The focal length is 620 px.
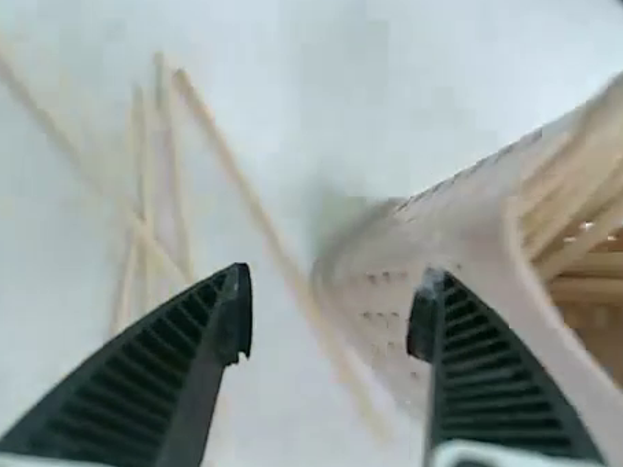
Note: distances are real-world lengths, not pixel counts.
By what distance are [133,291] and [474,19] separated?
245 mm

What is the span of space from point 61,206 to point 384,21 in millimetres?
201

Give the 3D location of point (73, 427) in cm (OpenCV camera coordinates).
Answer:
(-3.3, 2.7, 8.8)

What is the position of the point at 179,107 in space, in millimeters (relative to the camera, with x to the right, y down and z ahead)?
(-65, -62, 301)

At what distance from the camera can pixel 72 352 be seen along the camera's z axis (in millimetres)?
265

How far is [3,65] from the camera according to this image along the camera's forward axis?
0.917 feet

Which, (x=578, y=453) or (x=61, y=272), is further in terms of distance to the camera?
(x=61, y=272)

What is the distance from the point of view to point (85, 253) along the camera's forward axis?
10.78 inches

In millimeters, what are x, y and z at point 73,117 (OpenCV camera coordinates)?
(-112, -54, 284)

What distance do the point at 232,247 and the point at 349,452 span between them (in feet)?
0.349

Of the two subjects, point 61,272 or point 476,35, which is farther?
point 476,35

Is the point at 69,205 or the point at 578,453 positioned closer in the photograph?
the point at 578,453

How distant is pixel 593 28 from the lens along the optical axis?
0.386 metres

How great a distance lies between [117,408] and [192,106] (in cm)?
23.0

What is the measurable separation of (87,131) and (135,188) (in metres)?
0.036

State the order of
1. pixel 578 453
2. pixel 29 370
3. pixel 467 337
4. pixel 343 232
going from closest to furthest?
1. pixel 578 453
2. pixel 467 337
3. pixel 29 370
4. pixel 343 232

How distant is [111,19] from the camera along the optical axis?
0.985ft

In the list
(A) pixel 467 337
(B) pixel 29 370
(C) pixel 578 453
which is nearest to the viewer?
(C) pixel 578 453

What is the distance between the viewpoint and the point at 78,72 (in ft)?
0.950

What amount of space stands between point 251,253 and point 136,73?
0.106 metres

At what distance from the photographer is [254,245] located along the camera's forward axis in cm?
29.6

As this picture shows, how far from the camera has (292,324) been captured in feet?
0.967

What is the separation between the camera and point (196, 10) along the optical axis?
1.032 feet
